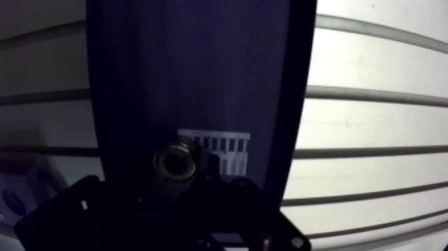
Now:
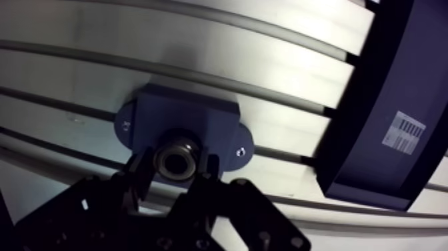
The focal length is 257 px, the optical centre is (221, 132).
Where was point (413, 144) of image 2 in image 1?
[243, 161]
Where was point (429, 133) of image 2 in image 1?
[265, 141]
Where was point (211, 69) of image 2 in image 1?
[12, 141]
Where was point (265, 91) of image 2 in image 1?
[51, 147]
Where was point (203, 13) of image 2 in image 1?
out of view
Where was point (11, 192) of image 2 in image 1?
out of view
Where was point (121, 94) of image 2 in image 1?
out of view
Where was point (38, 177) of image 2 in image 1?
out of view
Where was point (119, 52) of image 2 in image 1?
out of view
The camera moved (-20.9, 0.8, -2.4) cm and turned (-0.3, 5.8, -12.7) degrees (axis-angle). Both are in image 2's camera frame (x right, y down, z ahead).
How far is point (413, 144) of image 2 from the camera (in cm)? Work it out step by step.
Same point in image 1: (243, 161)
Lens distortion: too large to triangulate
Depth by eye ≈ 21.1 cm
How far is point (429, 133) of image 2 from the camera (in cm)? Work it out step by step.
Same point in image 1: (265, 141)
Lens distortion: too large to triangulate
Depth by eye ≈ 20.5 cm
